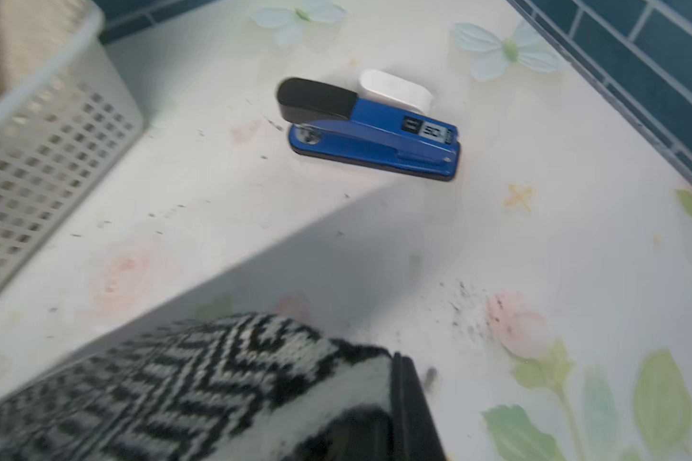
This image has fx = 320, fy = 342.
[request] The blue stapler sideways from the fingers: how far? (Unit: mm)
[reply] Left 12 millimetres.
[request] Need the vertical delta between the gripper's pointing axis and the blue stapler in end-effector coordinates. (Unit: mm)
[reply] Up 11 millimetres.
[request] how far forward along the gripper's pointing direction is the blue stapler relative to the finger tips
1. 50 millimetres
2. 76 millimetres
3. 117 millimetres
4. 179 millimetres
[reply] 4
